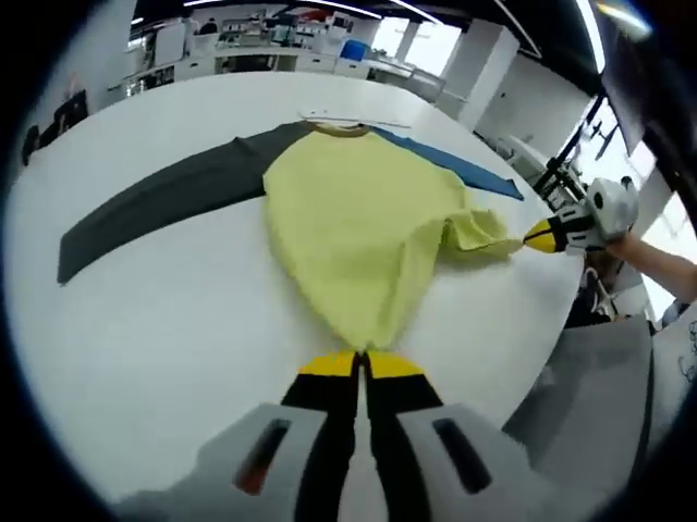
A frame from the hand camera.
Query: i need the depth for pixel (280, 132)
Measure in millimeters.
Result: 336 mm.
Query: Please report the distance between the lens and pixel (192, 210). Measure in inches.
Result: 8 in.
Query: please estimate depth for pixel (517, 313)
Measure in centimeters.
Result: 24 cm.
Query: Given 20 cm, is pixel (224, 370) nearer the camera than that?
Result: Yes.
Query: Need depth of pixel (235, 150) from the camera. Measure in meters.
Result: 0.28 m.
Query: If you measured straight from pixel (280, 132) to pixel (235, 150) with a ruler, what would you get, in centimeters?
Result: 10 cm.
